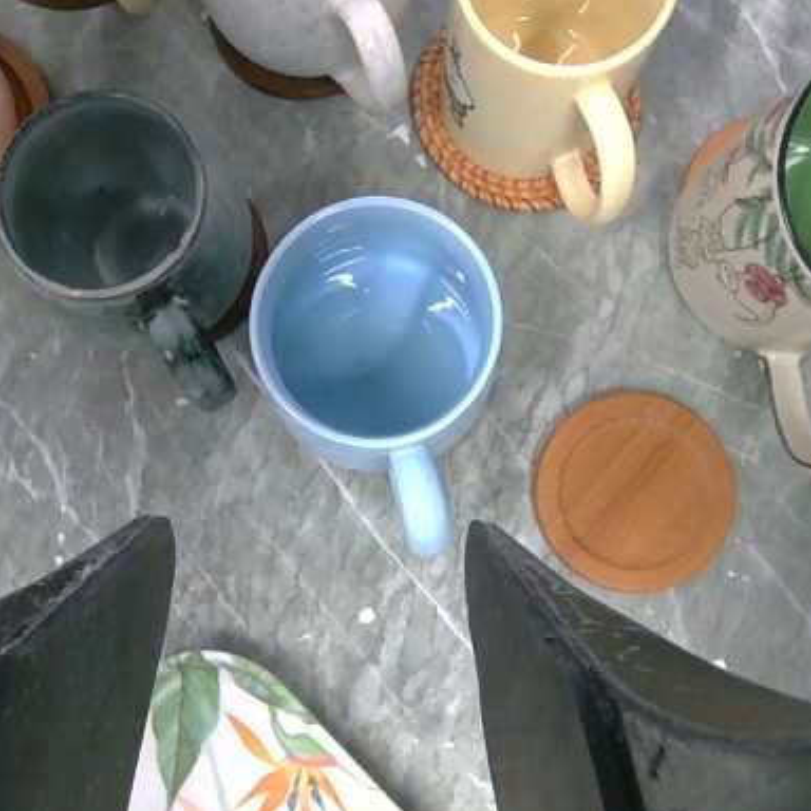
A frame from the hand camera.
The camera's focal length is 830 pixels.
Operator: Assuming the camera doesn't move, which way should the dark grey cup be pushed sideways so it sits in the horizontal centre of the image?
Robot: right
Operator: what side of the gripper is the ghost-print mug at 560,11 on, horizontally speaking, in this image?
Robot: right
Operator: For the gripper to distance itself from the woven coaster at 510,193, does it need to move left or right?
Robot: left
